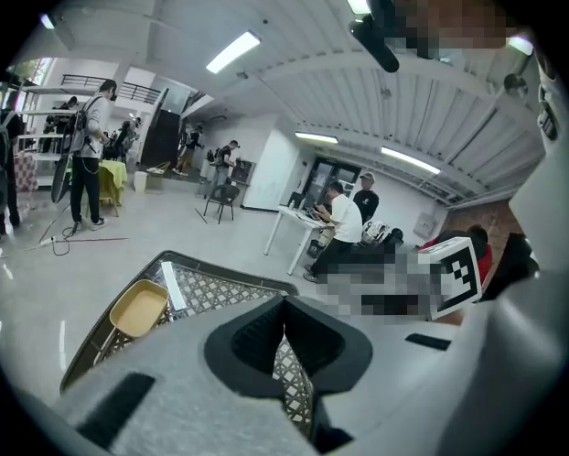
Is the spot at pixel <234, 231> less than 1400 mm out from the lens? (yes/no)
No
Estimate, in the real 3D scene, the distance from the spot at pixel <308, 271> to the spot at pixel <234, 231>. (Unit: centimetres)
Around 142.6 cm.
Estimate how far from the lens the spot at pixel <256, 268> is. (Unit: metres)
Somewhere near 1.669 m.
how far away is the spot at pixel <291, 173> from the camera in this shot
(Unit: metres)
4.452 m.
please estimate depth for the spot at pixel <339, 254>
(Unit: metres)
Close to 1.559 m.
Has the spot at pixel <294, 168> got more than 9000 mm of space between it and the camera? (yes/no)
No
